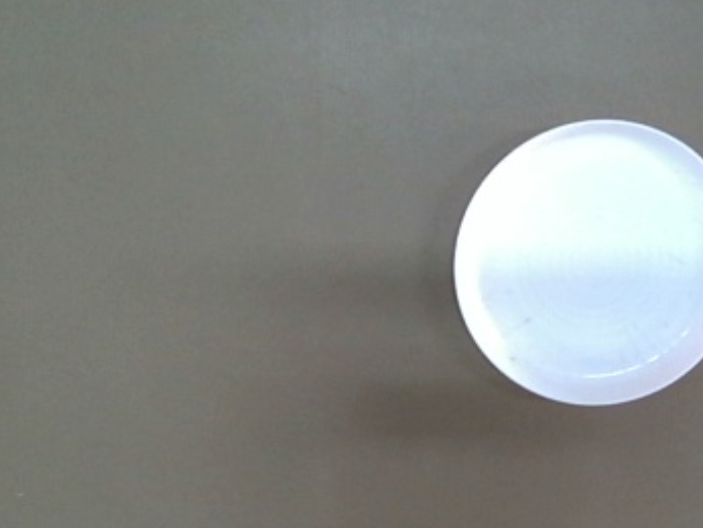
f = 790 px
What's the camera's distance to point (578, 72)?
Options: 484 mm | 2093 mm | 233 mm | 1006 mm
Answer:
484 mm
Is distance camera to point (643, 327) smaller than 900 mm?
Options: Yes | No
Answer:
Yes
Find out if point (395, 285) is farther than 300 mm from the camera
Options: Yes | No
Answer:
Yes
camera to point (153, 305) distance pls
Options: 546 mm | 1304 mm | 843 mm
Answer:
546 mm
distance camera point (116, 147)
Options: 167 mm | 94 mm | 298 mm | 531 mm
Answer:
531 mm
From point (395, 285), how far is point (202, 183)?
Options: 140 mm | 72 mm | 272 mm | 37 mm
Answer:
140 mm
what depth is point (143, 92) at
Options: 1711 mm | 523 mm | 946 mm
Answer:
523 mm
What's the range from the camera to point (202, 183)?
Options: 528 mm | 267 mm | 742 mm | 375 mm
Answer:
528 mm
